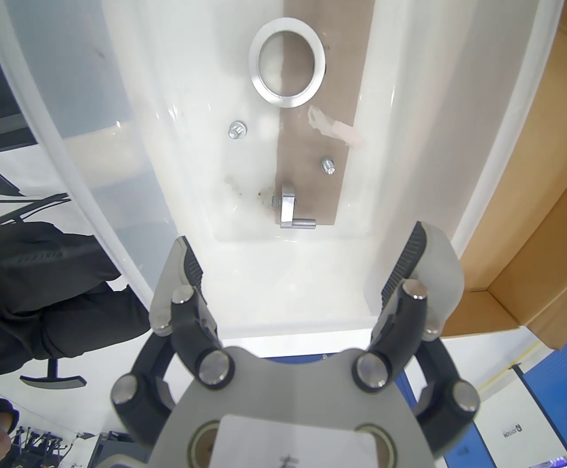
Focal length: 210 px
Question: Tell me which of the spot at pixel x=224, y=132 and the spot at pixel x=489, y=435 is more distant from the lens. Tell me briefly.
Answer: The spot at pixel x=489, y=435, it's more distant.

Question: Is the L-shaped silver metal bracket near x=288, y=209 more in the foreground than the brown strip near x=349, y=66? Answer yes or no.
Answer: No

Question: How far away from the viewer does the spot at pixel x=299, y=55 sit? Report lengths in m. No need to be exact. Tell me briefly.
Answer: It's 0.13 metres away.

Question: distance from camera to the spot at pixel x=442, y=214? Report lengths in m. No need to be exact. Tell me briefly.
Answer: Estimated at 0.15 metres.

Question: Compare the depth of the spot at pixel x=216, y=246 and the spot at pixel x=336, y=325. Which is farther? Tell me briefly.
Answer: Farther: the spot at pixel x=216, y=246

Question: Distance of the spot at pixel x=458, y=132 from the lens? Report lengths in m. No need to be exact. Tell me briefly.
Answer: I'd say 0.14 metres.

Question: How far are the spot at pixel x=336, y=325 and the brown strip near x=349, y=66 from each other? Report lengths in m. No need to be exact. Tell me briefly.
Answer: I get 0.19 metres.

